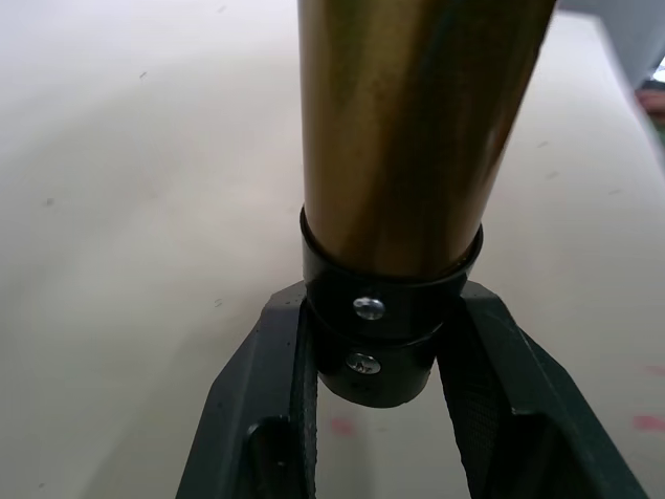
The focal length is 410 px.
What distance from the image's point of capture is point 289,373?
0.061 metres

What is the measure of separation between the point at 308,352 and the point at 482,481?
3.5 cm

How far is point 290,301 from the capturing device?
0.261ft

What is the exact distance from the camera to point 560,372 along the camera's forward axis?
0.206 ft

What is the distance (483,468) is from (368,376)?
25 millimetres

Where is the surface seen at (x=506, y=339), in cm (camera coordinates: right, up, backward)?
(2.8, -1.5, -6.7)

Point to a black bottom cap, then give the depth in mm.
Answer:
(389, 338), 72 mm

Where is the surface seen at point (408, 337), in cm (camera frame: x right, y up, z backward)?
(1.3, -1.5, -7.2)

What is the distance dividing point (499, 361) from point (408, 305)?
16 mm

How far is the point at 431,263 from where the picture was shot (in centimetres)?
6.3

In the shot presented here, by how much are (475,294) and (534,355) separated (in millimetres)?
17

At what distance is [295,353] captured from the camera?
65 mm

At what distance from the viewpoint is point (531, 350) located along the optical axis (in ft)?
0.214

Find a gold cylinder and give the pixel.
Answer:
[416,123]

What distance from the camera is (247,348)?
68 millimetres

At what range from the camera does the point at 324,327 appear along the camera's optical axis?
7.6 cm
